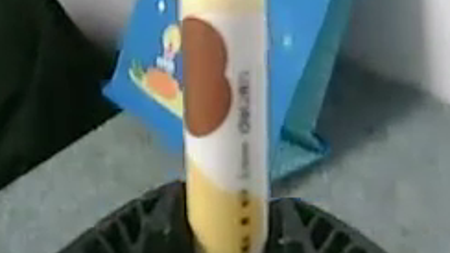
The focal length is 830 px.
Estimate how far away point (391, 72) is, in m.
0.659
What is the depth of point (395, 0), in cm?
61.7
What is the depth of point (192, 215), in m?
0.121
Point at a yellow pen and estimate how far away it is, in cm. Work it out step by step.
Location: (220, 181)
Opposite edges: (187, 194), (268, 192)
Span in the image = sqrt((268 - 187)^2 + (194 - 192)^2) = 81 px
Real span ≈ 1.2 cm
Distance = focal length * real span / span in the image = 830 * 1.2 / 81 = 12.3 cm
